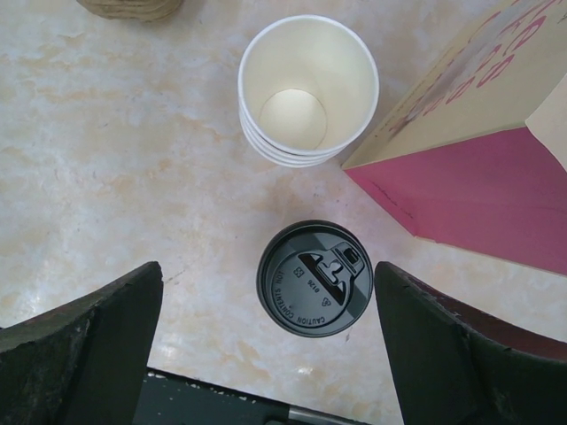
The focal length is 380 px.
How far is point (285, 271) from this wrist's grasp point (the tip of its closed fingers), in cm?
13.7

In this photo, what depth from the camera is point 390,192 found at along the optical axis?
0.35 meters

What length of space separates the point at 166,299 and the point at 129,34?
10.87 inches

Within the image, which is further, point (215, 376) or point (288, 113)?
point (215, 376)

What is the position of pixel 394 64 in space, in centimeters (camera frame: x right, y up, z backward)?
(11.7, 15.7, -40.6)

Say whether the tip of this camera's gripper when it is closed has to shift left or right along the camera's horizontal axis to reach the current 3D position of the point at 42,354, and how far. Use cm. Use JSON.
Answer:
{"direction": "left", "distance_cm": 3.9}

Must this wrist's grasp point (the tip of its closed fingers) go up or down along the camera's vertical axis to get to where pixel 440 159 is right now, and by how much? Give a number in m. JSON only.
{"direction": "up", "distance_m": 0.050}

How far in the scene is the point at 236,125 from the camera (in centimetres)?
39.7

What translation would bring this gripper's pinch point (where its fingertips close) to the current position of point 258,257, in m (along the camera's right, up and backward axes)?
(-0.021, -0.025, -0.253)

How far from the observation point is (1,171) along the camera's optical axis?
15.11 inches

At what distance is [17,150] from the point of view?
0.38 meters

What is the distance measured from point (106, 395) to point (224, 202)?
30.7 cm

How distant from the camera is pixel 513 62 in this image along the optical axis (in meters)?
0.18

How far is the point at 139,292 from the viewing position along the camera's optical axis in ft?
0.39

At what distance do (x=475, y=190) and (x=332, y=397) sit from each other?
0.972ft

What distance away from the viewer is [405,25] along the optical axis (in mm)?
406

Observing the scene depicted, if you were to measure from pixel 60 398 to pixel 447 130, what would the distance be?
0.19 meters

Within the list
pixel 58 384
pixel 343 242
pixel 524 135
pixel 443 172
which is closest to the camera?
pixel 58 384

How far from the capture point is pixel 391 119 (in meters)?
0.38

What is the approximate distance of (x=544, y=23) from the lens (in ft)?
0.61

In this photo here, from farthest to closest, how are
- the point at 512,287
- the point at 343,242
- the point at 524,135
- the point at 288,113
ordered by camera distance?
the point at 512,287, the point at 288,113, the point at 343,242, the point at 524,135

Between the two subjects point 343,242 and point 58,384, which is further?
point 343,242

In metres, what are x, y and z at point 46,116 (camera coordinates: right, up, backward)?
(-0.242, 0.098, -0.385)

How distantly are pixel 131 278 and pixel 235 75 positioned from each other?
1.052 feet

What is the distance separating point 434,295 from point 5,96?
17.67 inches

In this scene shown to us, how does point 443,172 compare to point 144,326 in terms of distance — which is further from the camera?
point 443,172

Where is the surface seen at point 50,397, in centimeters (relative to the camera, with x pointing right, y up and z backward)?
(-4.5, -3.6, -7.3)
